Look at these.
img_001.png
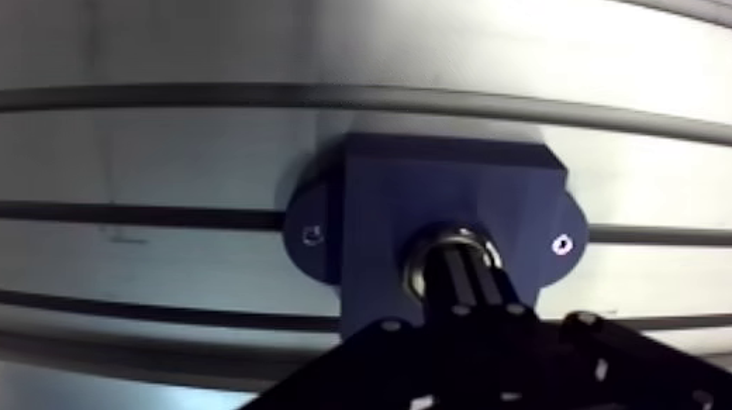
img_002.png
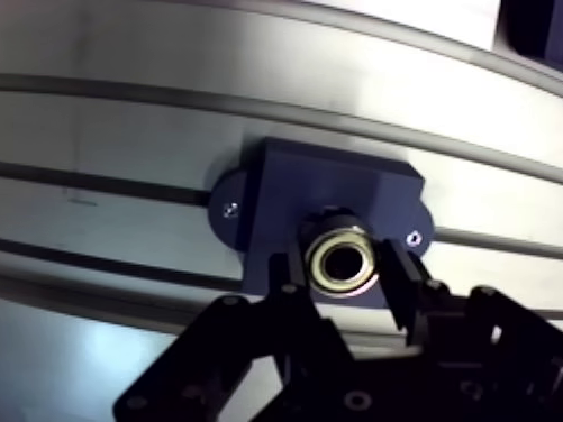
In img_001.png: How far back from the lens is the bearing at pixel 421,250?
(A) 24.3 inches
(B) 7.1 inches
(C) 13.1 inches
B
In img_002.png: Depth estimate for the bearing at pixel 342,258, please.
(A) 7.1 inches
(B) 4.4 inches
A
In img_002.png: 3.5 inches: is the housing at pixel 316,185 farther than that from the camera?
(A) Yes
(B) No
A
